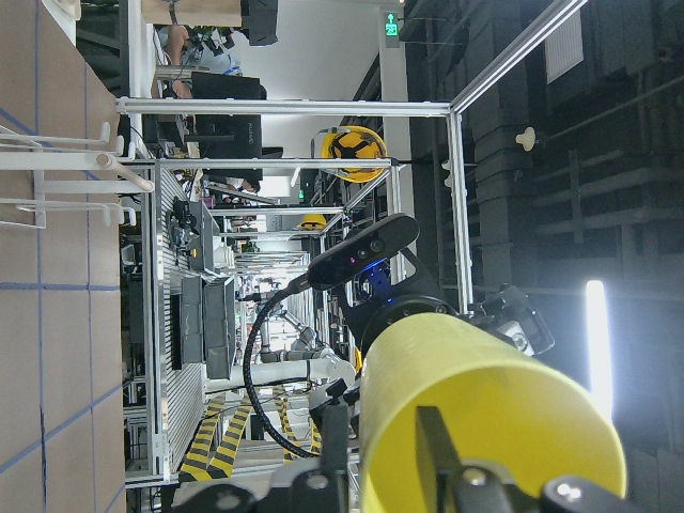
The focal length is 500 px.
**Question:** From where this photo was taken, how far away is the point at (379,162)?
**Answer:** 187 centimeters

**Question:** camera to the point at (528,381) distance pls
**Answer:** 19 centimeters

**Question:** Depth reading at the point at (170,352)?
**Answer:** 196 centimeters

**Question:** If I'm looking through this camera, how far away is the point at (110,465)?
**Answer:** 111 centimeters

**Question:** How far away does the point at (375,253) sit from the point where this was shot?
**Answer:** 35 centimeters

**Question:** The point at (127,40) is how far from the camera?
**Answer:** 184 centimeters

